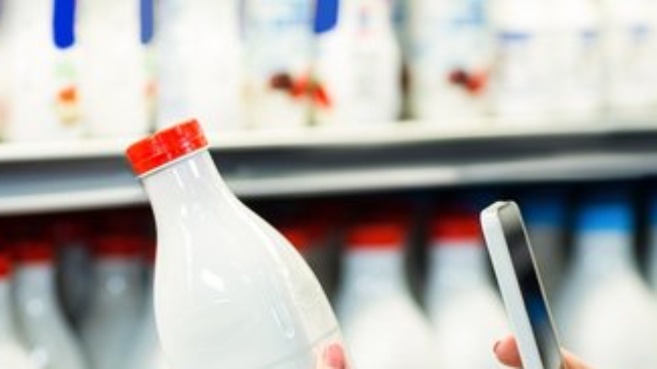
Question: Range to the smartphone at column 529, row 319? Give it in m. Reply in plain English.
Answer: Seen from the camera, the smartphone at column 529, row 319 lies at a depth of 1.038 m.

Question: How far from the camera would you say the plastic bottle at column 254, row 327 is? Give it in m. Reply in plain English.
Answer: Along the camera's viewing axis, the plastic bottle at column 254, row 327 is 1.010 m out.

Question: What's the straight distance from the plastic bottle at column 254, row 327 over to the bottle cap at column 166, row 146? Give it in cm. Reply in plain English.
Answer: The Euclidean distance from the plastic bottle at column 254, row 327 to the bottle cap at column 166, row 146 measures 9.6 cm.

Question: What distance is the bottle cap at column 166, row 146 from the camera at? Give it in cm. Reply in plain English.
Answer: The z-distance from the camera to the bottle cap at column 166, row 146 is 101.0 cm.

